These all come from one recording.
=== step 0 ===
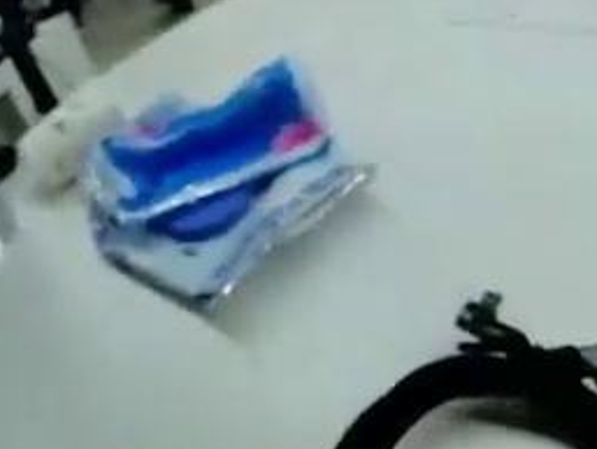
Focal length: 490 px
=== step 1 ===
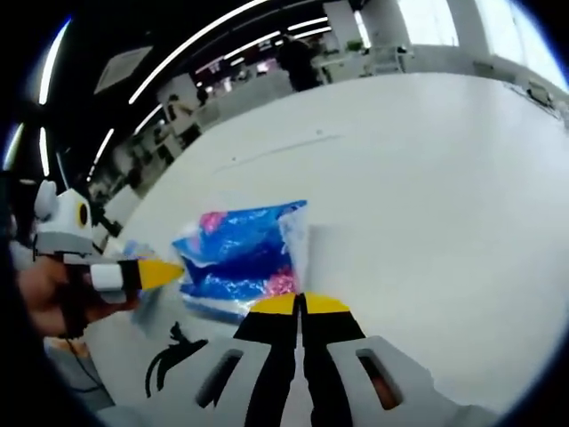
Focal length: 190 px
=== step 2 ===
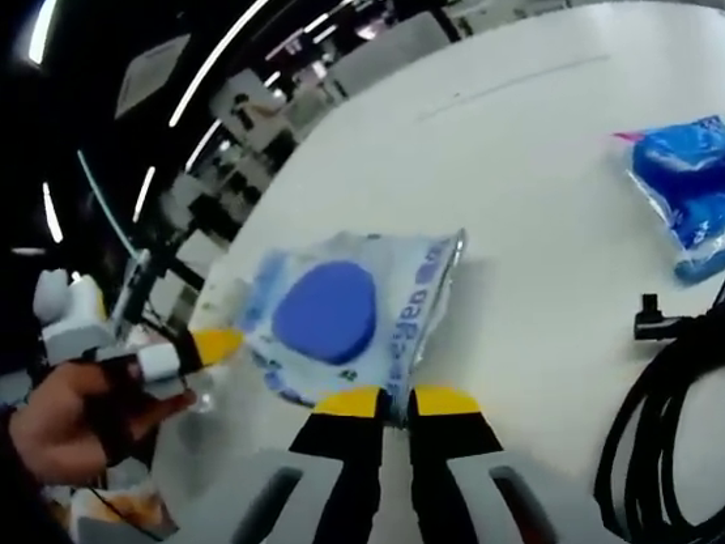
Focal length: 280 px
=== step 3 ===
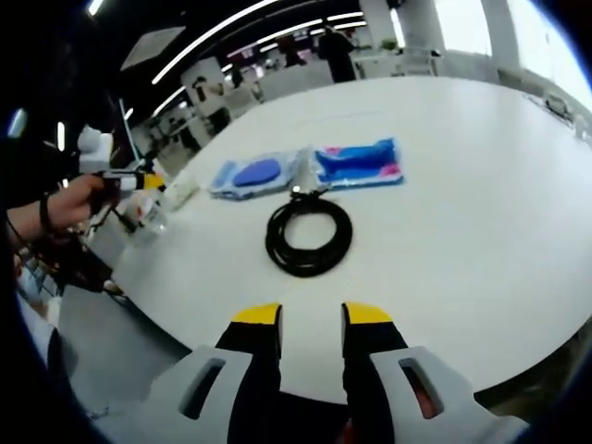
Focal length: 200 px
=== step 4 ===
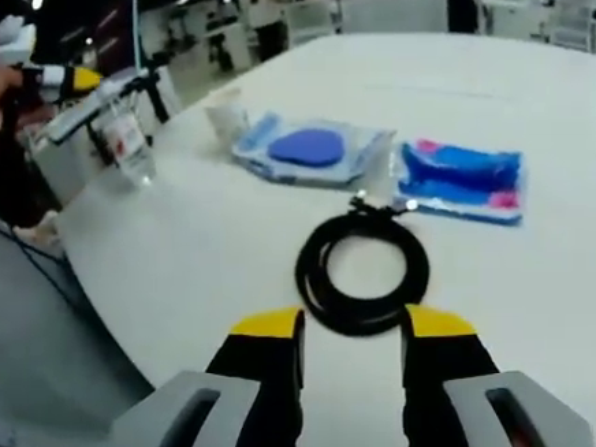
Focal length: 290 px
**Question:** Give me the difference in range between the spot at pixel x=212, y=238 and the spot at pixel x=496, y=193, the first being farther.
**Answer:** About 70 mm further away.

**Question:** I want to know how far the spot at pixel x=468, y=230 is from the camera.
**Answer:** Somewhere near 222 mm.

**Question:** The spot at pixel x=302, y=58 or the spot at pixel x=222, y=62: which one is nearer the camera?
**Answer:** It looks like the spot at pixel x=302, y=58 is nearer.

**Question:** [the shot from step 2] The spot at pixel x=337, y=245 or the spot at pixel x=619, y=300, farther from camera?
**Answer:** The spot at pixel x=337, y=245, I'd say.

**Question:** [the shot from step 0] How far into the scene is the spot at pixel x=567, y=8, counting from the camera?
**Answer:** 389 mm.

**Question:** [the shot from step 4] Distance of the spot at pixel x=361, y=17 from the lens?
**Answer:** Looks like 953 mm.

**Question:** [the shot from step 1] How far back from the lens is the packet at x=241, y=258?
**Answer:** It's 145 mm away.

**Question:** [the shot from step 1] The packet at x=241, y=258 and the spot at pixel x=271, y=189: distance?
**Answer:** About 134 mm, straight-line.

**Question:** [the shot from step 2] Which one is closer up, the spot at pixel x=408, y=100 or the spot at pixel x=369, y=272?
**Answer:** The spot at pixel x=369, y=272 is closer to the camera.

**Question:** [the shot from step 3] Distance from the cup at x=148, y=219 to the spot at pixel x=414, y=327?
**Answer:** Approximately 514 mm.

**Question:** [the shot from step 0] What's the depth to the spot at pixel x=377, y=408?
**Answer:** The spot at pixel x=377, y=408 sits about 139 mm away.

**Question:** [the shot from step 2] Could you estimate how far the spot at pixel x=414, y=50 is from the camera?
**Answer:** Close to 721 mm.

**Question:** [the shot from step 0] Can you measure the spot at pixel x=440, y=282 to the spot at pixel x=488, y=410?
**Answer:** 61 mm

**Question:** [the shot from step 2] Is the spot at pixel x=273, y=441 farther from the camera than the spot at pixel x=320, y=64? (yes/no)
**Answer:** no

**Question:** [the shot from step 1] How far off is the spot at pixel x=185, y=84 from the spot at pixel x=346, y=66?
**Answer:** ~3316 mm

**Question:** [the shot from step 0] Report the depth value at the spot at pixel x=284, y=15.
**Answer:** 570 mm or so.

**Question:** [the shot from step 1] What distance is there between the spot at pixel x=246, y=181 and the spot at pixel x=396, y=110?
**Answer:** Somewhere around 334 mm.

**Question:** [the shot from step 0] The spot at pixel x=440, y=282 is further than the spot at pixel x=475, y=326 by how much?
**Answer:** Close to 39 mm.

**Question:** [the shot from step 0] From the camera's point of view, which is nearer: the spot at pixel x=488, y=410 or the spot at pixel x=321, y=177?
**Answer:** The spot at pixel x=488, y=410, by the look of it.

